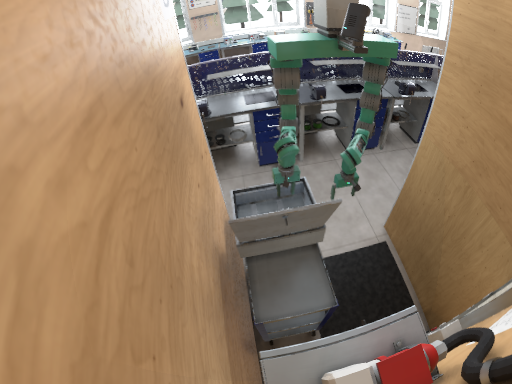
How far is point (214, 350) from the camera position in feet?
1.809

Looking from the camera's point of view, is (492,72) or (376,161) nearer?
(492,72)

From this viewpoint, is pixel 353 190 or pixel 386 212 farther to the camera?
pixel 386 212

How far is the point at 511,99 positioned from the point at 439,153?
68.4 cm

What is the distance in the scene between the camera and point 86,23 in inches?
8.12

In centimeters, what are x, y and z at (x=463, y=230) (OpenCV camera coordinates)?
(132.2, 24.5, 112.1)

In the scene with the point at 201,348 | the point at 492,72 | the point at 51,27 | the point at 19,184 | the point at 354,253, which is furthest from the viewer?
the point at 354,253

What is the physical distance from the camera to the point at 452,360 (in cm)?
27.9

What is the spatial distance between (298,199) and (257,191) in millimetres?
273

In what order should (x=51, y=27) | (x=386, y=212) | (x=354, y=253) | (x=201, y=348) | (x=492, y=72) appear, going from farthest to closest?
(x=386, y=212) → (x=354, y=253) → (x=492, y=72) → (x=201, y=348) → (x=51, y=27)

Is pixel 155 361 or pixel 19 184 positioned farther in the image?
pixel 155 361

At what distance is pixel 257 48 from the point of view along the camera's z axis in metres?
4.732

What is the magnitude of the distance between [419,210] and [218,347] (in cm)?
174.7

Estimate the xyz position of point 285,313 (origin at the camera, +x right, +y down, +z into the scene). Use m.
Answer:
(0.145, 0.596, 1.073)

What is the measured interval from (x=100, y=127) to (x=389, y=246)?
95.40 inches

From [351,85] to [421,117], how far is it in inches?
47.92

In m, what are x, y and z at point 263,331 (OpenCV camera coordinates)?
(0.042, 0.786, 1.202)

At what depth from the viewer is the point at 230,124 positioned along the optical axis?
308.3cm

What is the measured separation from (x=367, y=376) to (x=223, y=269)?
84.0 cm

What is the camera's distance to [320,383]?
0.289 meters

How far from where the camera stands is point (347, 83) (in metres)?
2.641

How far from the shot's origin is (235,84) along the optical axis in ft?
8.811

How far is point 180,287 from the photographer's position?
17.64 inches
